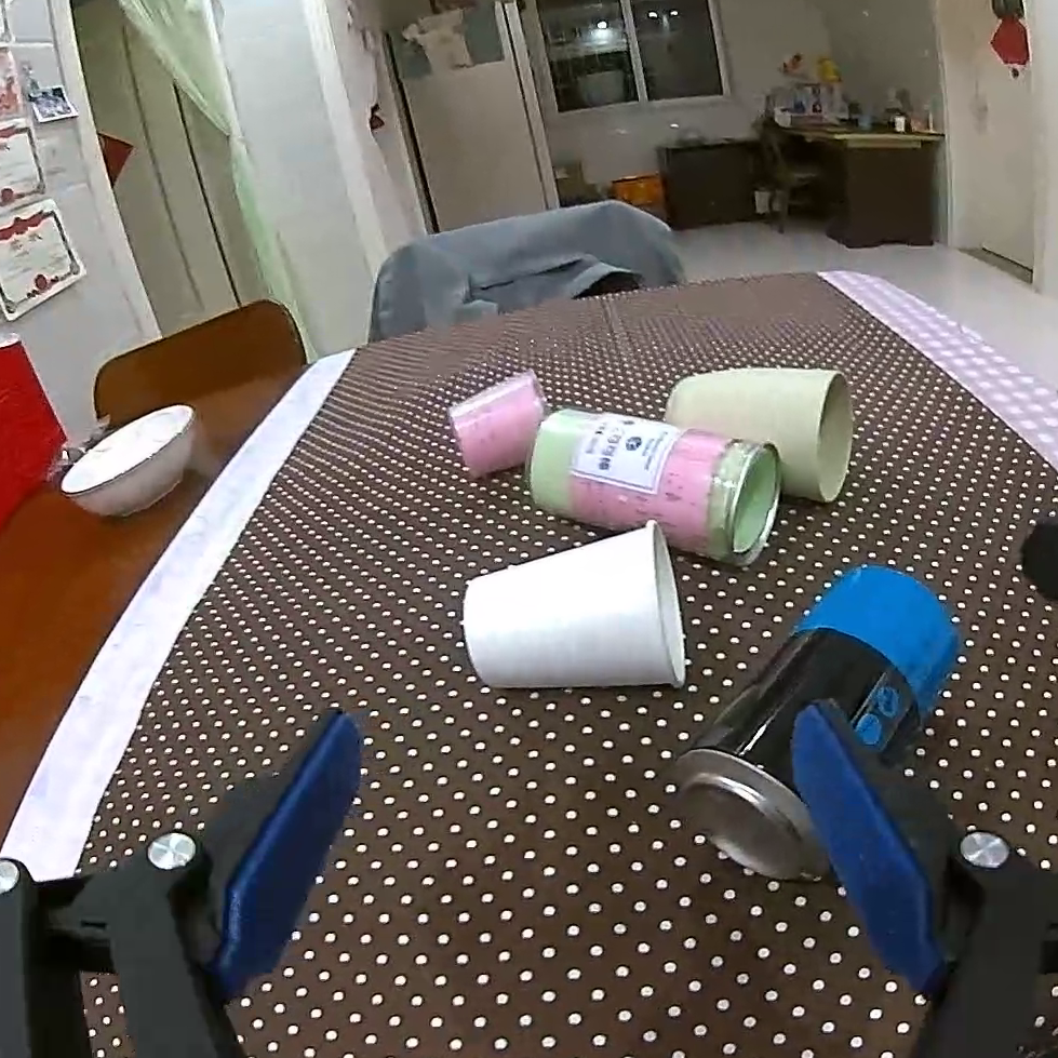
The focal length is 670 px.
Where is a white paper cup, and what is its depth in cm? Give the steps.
Pixel: (574, 612)
Endpoints: (558, 552), (586, 688)
Apparent size = sqrt((586 - 558)^2 + (688 - 552)^2) = 139 px
Physical size ≈ 5.8 cm
Distance from the camera = focal length * physical size / apparent size = 670 * 5.8 / 139 = 28.0 cm
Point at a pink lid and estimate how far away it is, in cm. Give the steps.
Pixel: (498, 423)
Endpoints: (456, 441), (543, 411)
Apparent size = sqrt((543 - 456)^2 + (441 - 411)^2) = 92 px
Physical size ≈ 6.2 cm
Distance from the camera = focal length * physical size / apparent size = 670 * 6.2 / 92 = 45.2 cm
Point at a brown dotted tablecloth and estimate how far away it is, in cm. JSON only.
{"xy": [525, 898], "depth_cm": 21.8}
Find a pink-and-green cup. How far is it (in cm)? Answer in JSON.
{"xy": [655, 482], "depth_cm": 33.4}
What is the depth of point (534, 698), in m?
0.300
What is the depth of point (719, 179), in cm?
400.8
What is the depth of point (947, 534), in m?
0.337
